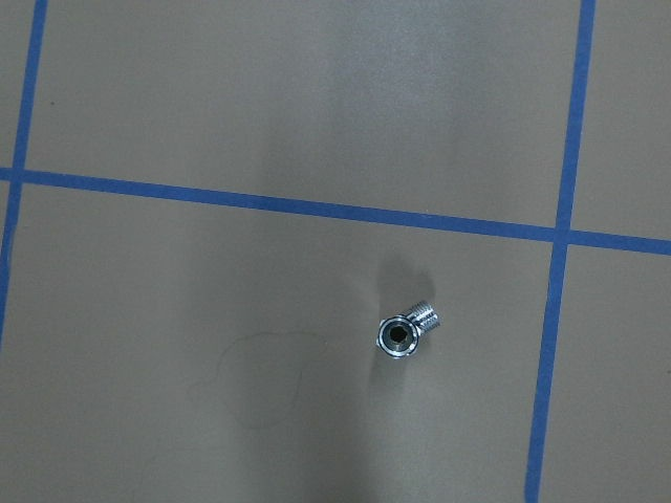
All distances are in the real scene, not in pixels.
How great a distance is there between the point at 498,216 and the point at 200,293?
8.64 inches

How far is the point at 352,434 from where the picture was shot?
34.2 centimetres

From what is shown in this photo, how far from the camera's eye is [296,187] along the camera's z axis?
0.35 meters

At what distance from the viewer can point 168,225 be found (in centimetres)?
35.5

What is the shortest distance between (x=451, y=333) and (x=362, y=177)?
0.415 feet

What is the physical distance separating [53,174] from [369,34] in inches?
10.07

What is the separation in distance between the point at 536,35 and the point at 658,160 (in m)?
0.12

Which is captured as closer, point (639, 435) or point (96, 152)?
point (639, 435)

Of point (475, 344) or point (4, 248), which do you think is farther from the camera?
point (4, 248)

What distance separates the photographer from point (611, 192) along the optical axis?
13.03 inches

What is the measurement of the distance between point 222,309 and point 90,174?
0.466 ft

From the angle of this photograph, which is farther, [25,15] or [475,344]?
[25,15]

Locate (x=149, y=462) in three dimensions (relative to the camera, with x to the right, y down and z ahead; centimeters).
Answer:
(-13.6, 15.6, 35.3)

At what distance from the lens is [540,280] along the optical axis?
0.33 m

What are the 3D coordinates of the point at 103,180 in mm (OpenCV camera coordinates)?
(-173, -51, 359)

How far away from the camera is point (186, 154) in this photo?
35.5 cm

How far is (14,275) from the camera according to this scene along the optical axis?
0.36m

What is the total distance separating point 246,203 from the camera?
35.1 cm

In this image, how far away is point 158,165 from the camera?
35.7cm

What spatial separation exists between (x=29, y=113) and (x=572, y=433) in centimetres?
45.7

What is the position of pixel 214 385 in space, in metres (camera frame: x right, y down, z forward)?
(-0.088, 0.098, 0.351)
